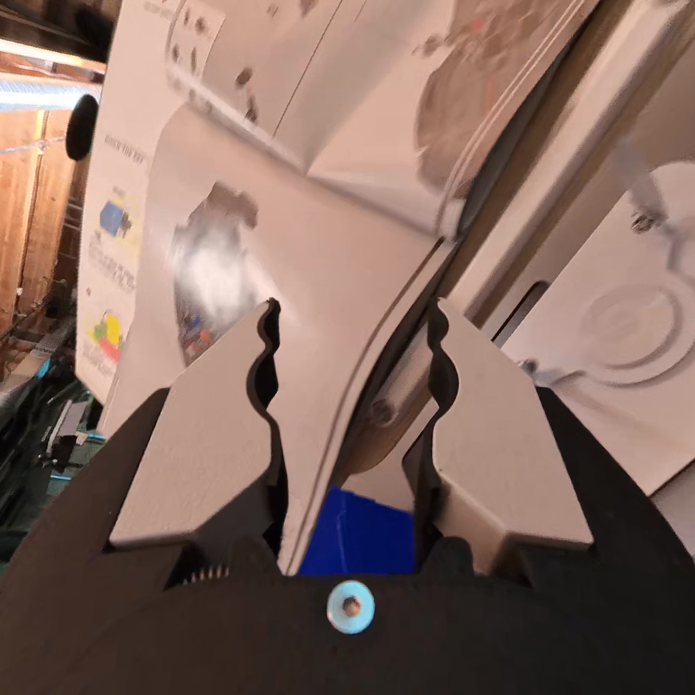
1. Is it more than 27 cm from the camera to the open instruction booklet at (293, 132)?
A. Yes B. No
B
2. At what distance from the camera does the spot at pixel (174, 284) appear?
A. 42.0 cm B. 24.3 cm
B
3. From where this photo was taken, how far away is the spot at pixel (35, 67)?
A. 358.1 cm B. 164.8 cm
A
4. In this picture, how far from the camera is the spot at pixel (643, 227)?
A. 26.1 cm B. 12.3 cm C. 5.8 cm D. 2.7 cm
A
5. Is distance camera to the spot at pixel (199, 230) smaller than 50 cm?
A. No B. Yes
B
